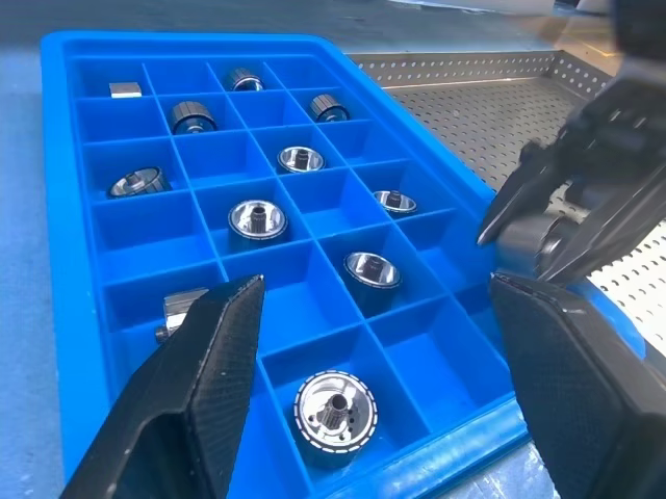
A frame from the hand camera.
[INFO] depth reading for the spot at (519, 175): 20 centimeters
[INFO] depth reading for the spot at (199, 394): 6 centimeters
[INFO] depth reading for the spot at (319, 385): 17 centimeters
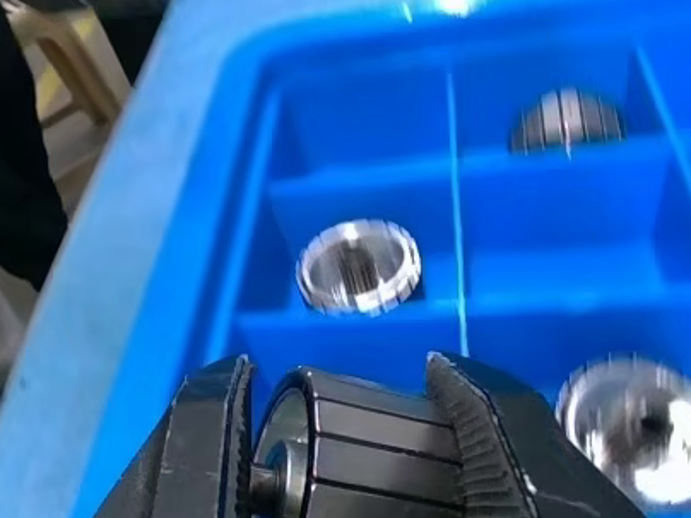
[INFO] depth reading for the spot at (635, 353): 16 centimeters
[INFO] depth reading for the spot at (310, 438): 8 centimeters
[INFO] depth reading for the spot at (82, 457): 17 centimeters
